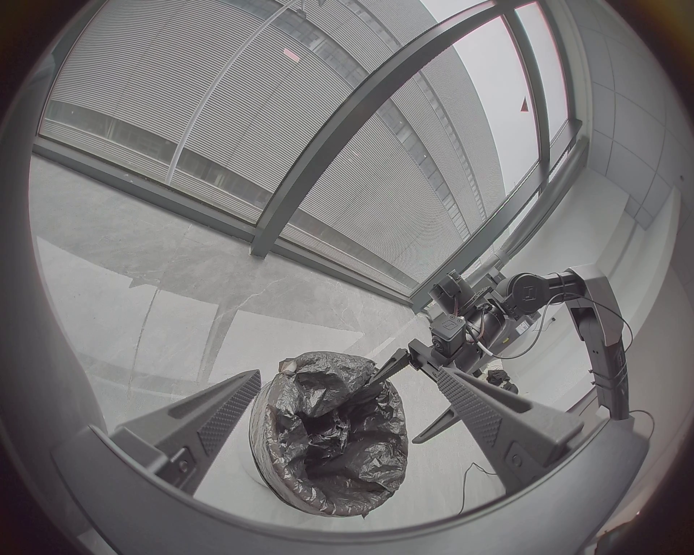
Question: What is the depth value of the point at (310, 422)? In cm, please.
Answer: I'd say 23.5cm.

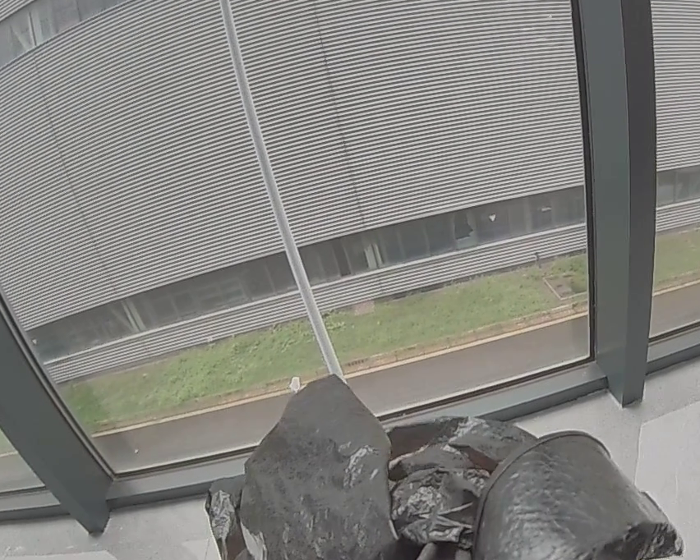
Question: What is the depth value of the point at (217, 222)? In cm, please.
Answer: I'd say 76.1cm.

